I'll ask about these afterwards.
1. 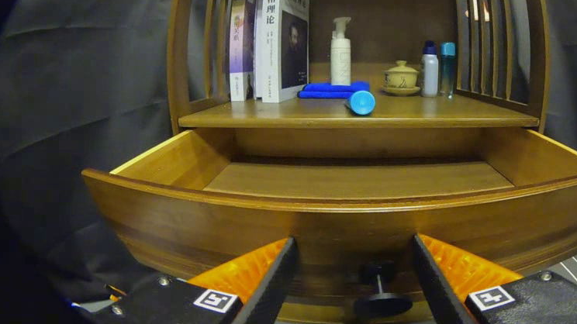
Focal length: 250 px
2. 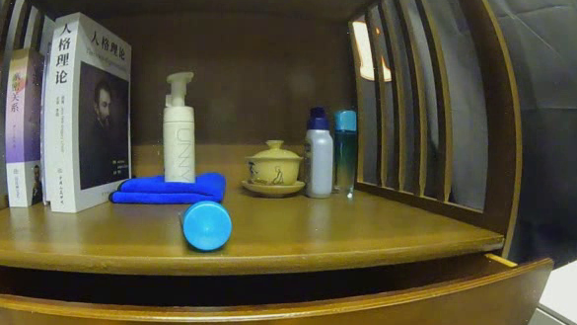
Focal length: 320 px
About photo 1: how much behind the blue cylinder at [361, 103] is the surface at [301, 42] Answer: Around 20.6cm.
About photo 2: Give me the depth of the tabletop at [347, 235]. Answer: Around 26.7cm.
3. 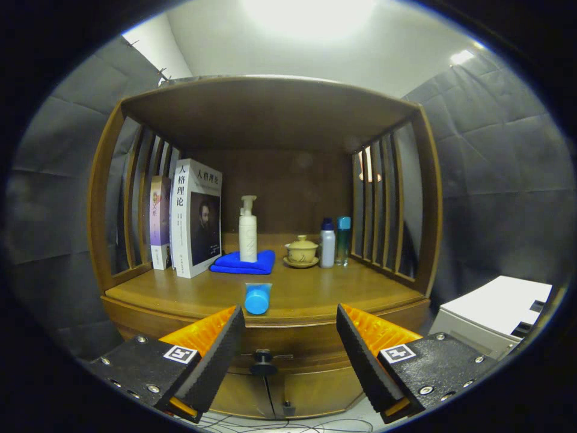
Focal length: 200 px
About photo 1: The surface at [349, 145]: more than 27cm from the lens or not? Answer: Yep.
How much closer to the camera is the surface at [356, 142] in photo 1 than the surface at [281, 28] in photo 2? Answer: 11.5cm.
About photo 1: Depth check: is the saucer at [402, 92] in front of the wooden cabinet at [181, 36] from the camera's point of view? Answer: Nope.
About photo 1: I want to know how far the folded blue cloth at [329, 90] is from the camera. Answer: Around 48.9cm.
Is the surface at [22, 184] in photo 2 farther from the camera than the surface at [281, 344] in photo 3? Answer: Yep.
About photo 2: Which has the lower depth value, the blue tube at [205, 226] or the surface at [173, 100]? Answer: The blue tube at [205, 226].
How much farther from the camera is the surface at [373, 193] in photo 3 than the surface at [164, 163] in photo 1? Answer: 15.4cm.
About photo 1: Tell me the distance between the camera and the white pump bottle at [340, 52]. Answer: Around 48.9cm.
